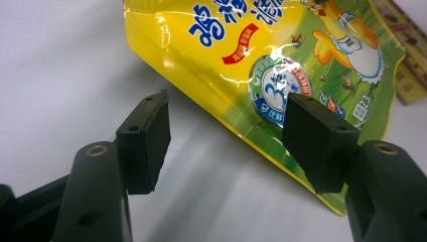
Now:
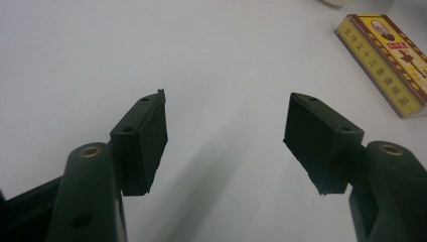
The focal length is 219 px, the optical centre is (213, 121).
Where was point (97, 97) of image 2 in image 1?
[75, 92]
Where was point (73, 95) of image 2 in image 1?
[46, 91]
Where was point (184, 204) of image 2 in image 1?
[179, 210]
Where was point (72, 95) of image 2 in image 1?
[45, 91]
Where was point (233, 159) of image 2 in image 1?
[231, 158]
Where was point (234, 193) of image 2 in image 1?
[233, 195]
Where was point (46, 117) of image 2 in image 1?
[15, 118]
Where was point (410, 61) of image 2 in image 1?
[414, 43]
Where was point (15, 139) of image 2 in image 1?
out of view
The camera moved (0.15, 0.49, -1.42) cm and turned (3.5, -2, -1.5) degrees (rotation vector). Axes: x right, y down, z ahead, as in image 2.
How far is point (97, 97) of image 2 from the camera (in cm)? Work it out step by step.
In image 1: (75, 92)
Lens distortion: small
With the camera's turn undone = (75, 92) rotated by (-3.5, 2, 1.5) degrees = (87, 103)
Parallax in x = 87 - 97 = -10 px
Pixels from centre = 87 - 213 = -126 px
Depth = (focal length * move right - pixels from centre * move ahead) / parallax = (219 * 0.15 - (-126) * (-1.42)) / (-10) = (32.85 - 178.92) / (-10) = -146.07 / (-10) = 14.6 cm
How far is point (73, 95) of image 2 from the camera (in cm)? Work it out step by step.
In image 1: (46, 91)
Lens distortion: small
With the camera's turn undone = (46, 91) rotated by (-3.5, 2, 1.5) degrees = (60, 101)
Parallax in x = 60 - 73 = -13 px
Pixels from centre = 60 - 213 = -153 px
Depth = (focal length * move right - pixels from centre * move ahead) / parallax = (219 * 0.15 - (-153) * (-1.42)) / (-13) = (32.85 - 217.26) / (-13) = -184.41 / (-13) = 14.2 cm
